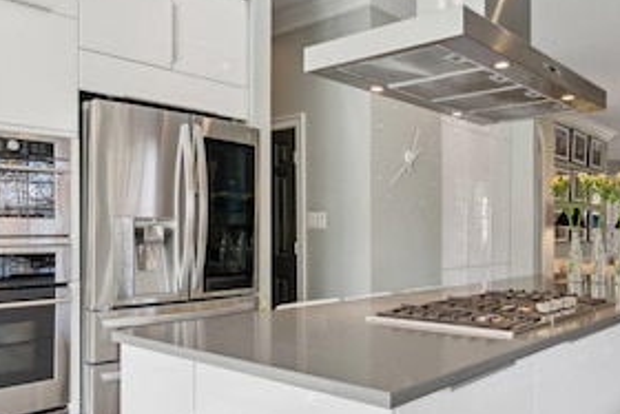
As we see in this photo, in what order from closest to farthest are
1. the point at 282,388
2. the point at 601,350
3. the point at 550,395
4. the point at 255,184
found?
the point at 282,388, the point at 550,395, the point at 601,350, the point at 255,184

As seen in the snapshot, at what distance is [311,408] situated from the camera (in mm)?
1187

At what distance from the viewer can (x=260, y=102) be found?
11.2 feet

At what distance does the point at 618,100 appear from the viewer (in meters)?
7.17

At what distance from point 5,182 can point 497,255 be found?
4.01m

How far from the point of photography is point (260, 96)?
3417 millimetres

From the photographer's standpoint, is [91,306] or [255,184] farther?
[255,184]

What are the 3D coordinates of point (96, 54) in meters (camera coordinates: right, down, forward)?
(-0.90, -0.65, 2.84)

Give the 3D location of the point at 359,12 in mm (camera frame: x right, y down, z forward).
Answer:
(357, -1280, 4156)

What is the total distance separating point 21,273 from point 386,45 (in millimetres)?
1736

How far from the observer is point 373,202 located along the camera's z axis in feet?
13.2

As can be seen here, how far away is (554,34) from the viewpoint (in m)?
4.87

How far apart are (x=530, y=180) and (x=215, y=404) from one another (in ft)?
16.7

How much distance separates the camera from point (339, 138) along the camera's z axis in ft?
13.8

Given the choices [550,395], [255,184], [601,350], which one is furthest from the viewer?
[255,184]

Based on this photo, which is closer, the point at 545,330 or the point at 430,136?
the point at 545,330

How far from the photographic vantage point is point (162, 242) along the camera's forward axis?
117 inches

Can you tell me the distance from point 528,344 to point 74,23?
231cm

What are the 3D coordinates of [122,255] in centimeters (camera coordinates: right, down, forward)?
(-81, 23, 284)

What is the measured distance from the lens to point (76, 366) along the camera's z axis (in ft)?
9.04

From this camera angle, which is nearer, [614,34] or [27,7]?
[27,7]

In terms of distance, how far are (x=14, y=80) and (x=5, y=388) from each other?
122 centimetres

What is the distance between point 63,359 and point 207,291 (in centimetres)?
70
